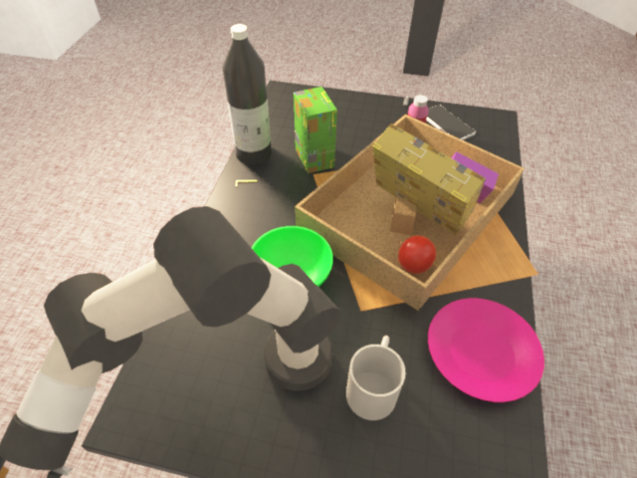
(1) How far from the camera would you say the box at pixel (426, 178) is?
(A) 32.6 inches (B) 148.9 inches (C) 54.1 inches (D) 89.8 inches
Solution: (A) 32.6 inches
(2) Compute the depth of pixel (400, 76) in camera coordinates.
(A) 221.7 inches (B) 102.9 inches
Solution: (B) 102.9 inches
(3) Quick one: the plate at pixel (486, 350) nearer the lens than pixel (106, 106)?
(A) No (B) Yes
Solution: (B) Yes
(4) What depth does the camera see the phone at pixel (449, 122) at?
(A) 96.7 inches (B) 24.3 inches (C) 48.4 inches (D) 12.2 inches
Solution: (C) 48.4 inches
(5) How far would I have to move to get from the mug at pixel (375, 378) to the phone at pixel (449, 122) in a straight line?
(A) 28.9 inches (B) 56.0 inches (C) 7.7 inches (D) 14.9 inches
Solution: (A) 28.9 inches
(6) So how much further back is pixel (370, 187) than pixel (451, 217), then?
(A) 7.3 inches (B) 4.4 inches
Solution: (A) 7.3 inches
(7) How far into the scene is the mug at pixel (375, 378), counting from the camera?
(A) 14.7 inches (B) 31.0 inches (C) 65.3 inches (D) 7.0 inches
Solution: (B) 31.0 inches
